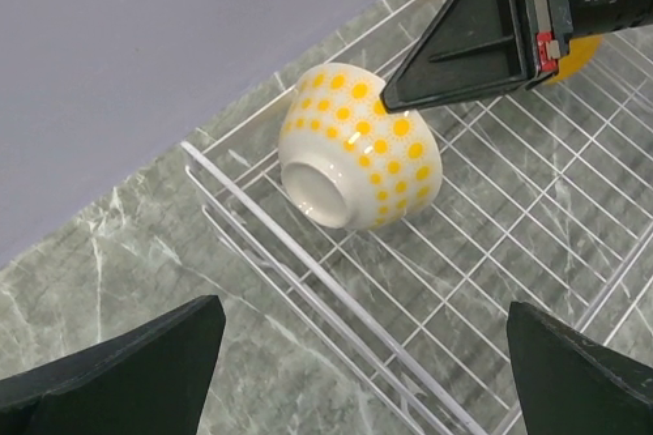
- depth to the patterned bowl at (361, 165) (millimeters): 292
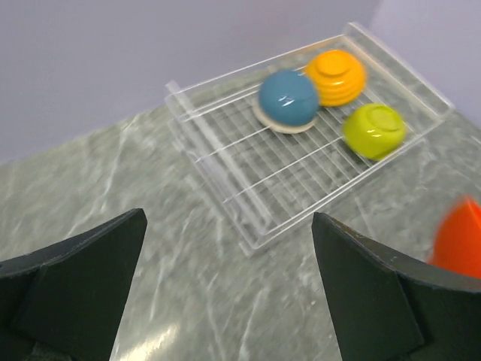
- depth to the lime green bowl at (374, 129) (millimeters): 500
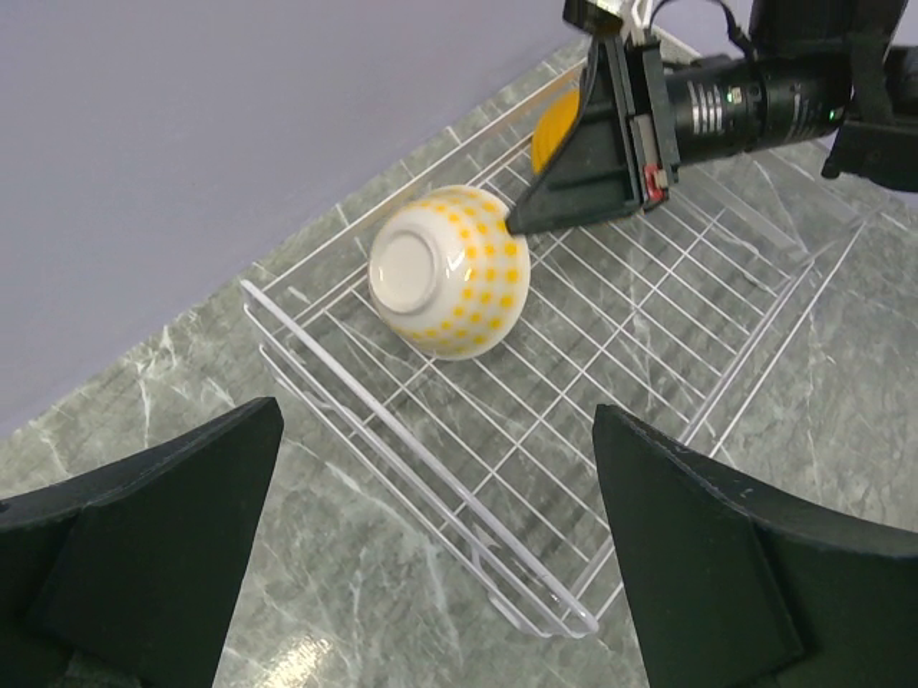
- depth to the bowl at (448, 271) (millimeters): 339
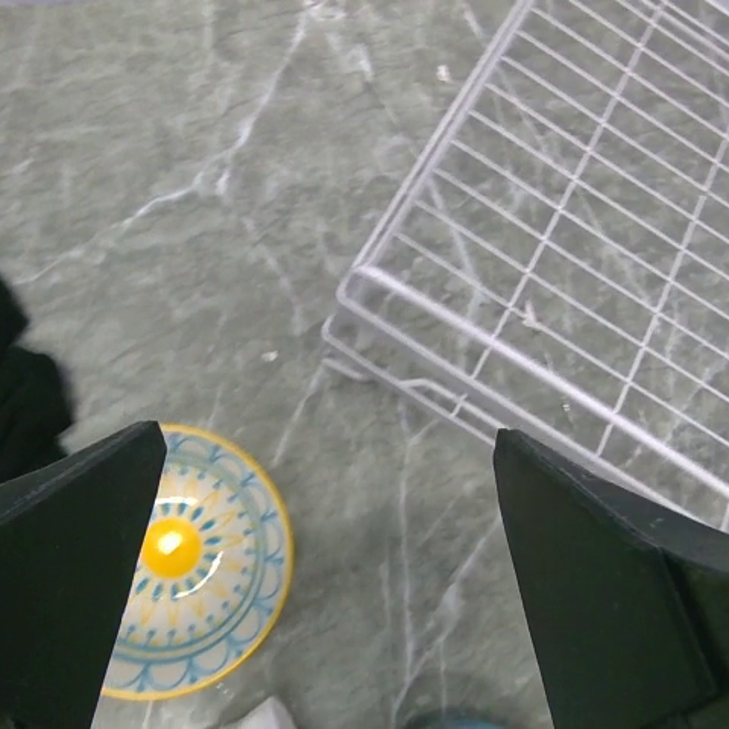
- depth to the patterned bowl at (211, 577) (millimeters): 316
